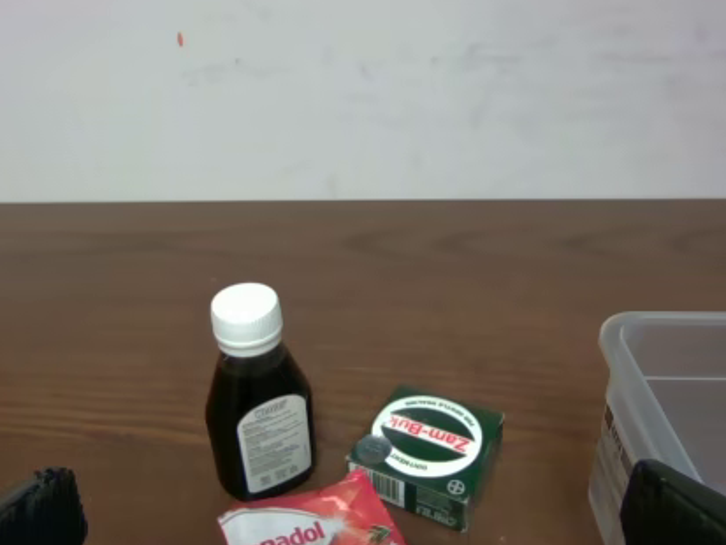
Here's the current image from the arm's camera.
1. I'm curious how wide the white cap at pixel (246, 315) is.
It's about 29 mm across.
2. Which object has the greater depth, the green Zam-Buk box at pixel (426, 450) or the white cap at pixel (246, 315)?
I think the green Zam-Buk box.
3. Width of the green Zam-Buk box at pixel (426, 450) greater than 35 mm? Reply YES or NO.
YES
